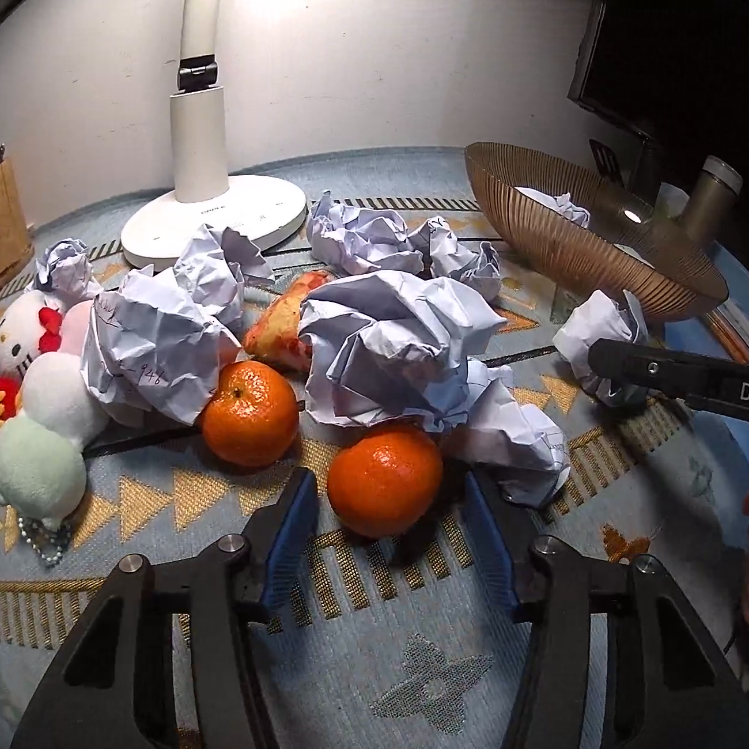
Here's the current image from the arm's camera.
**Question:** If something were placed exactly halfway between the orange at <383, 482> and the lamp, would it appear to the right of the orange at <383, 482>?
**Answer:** No.

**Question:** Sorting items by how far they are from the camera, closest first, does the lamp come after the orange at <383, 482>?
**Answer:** Yes.

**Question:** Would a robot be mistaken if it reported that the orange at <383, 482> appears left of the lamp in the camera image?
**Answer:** Yes.

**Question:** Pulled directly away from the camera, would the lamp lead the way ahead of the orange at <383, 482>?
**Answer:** Yes.

